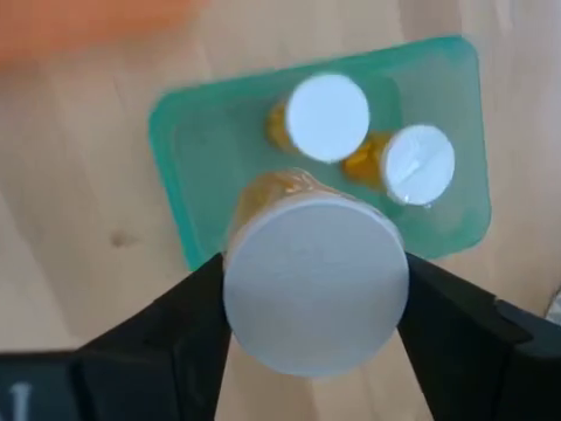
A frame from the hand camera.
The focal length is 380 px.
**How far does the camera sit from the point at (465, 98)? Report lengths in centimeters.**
29.5 cm.

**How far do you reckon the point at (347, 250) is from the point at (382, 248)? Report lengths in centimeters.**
0.8 cm.

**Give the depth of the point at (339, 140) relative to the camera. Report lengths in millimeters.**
198 mm.

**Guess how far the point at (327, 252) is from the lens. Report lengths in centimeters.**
8.8 cm.

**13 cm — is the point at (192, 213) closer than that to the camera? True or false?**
False.

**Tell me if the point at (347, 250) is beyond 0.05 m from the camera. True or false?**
True.

